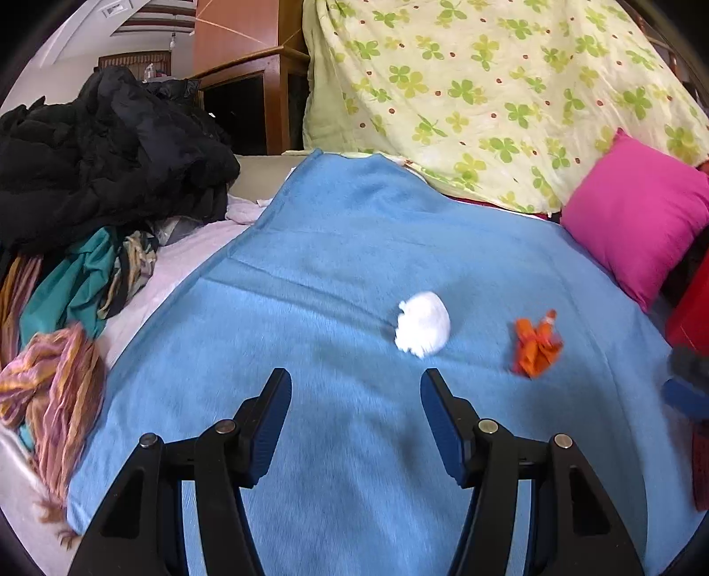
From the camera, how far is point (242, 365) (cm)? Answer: 21.9 cm
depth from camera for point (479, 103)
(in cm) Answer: 63.6 cm
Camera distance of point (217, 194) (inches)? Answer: 20.1 in
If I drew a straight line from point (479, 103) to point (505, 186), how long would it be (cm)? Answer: 31.1 cm
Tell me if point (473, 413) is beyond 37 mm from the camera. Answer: yes
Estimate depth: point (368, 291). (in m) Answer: 0.302 m
